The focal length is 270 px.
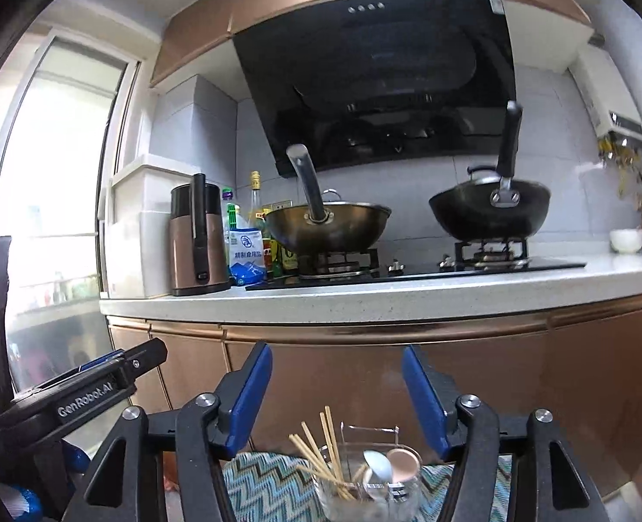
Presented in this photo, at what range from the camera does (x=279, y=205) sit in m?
1.038

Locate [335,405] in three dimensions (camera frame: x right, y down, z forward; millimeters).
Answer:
(21, 241, 401)

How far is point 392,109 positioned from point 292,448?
3.169ft

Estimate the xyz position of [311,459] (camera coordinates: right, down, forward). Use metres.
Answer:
(-0.016, 0.255, 0.276)

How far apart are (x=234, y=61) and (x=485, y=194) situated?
3.232 ft

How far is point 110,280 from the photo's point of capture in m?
0.609

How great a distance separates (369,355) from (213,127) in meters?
1.025

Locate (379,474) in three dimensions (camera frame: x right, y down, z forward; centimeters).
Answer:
(6.6, 25.2, 23.5)

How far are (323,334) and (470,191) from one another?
1.293ft

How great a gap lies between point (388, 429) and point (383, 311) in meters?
0.207

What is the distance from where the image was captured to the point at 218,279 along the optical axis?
0.580 m

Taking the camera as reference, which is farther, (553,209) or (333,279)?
(553,209)

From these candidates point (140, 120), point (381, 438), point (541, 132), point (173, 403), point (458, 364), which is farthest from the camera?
point (140, 120)

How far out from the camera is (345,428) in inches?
15.70

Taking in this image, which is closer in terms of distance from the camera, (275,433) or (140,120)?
(275,433)

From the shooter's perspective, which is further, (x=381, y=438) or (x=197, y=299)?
(x=197, y=299)

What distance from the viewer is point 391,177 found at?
0.912 m

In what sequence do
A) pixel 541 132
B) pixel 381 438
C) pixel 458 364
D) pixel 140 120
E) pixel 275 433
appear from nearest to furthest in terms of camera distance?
pixel 458 364 → pixel 381 438 → pixel 275 433 → pixel 541 132 → pixel 140 120

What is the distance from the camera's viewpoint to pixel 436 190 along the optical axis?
0.865m

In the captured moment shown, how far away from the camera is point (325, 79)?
0.625 m

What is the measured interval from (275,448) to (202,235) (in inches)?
18.49

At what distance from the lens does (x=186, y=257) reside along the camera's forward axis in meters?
0.548

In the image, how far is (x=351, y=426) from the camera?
0.396 meters
